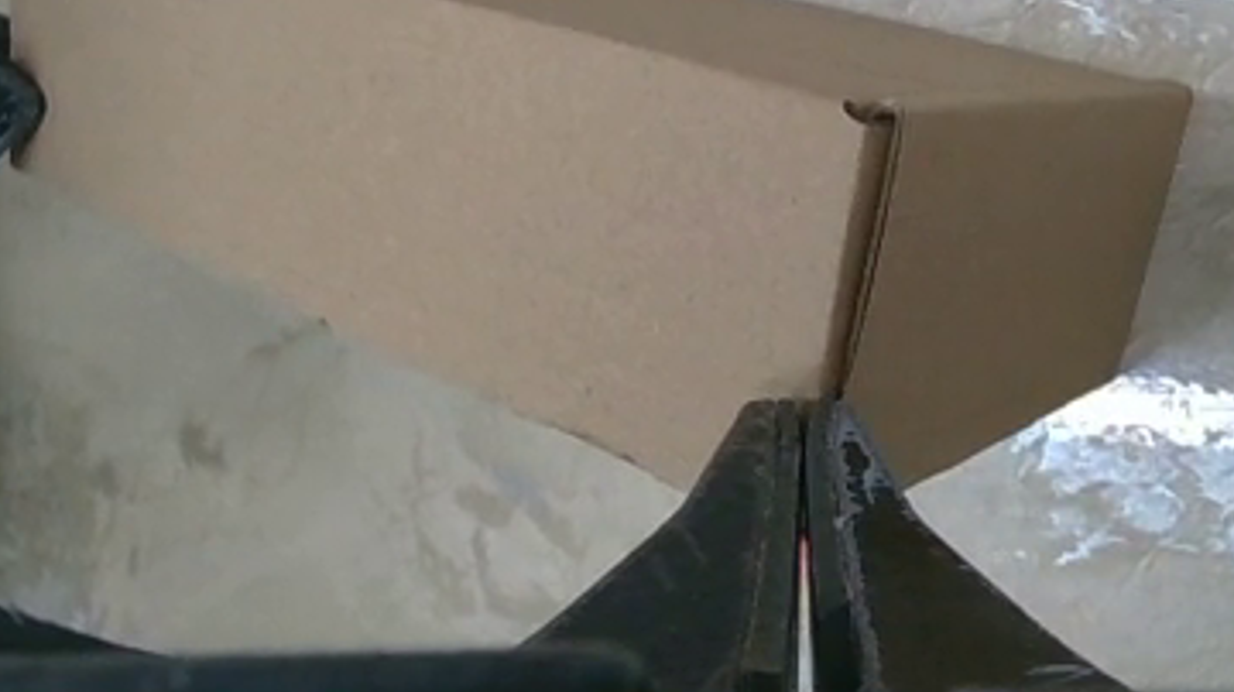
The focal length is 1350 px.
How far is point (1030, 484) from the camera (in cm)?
23.9
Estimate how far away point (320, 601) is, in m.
0.364
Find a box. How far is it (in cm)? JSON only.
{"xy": [628, 200], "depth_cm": 15.8}
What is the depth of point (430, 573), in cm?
33.6
